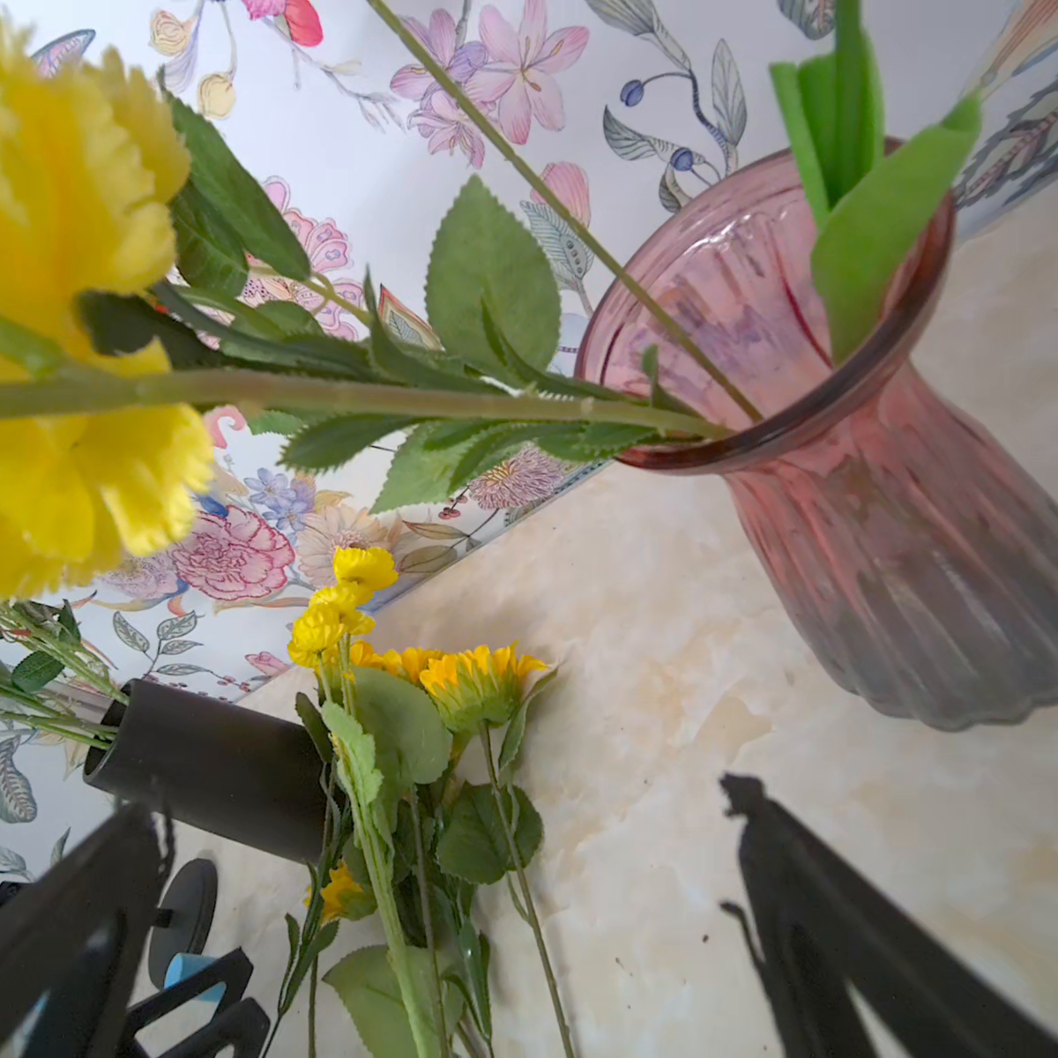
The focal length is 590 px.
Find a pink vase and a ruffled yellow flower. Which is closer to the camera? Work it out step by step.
Pink vase: pixel (935, 575), depth ≈ 19.0 cm
Ruffled yellow flower: pixel (476, 681), depth ≈ 41.0 cm
Compare the depths: 19.0 < 41.0
Answer: pink vase
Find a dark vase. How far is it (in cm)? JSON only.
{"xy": [223, 765], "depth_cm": 44.1}
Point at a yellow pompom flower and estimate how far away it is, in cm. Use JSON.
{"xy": [364, 567], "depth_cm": 48.5}
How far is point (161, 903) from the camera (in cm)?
67.1
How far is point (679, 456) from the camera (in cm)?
15.1
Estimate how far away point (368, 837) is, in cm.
38.5
